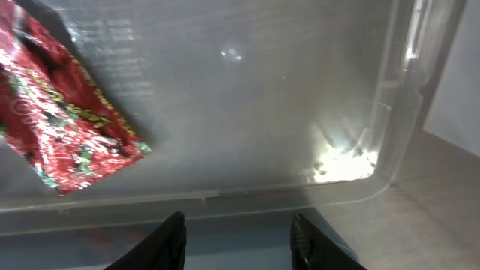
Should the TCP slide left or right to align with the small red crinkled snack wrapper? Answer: left
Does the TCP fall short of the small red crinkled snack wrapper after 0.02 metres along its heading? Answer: yep
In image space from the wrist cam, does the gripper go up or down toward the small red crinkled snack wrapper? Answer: up
